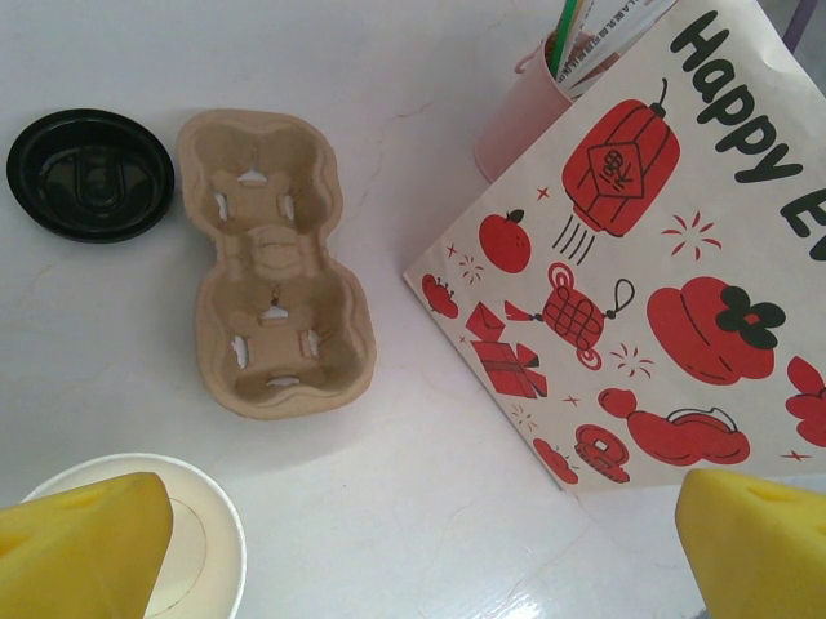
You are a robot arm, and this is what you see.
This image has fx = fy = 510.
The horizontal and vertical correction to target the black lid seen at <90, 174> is 21.5 cm to the left and 0.9 cm up.
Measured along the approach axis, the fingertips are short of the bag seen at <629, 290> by 15.8 cm.
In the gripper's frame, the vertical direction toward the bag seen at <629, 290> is down.
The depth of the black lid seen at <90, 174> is 32.9 cm.
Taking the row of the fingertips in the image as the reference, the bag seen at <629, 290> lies above it.
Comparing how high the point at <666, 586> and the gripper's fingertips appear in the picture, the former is lower.
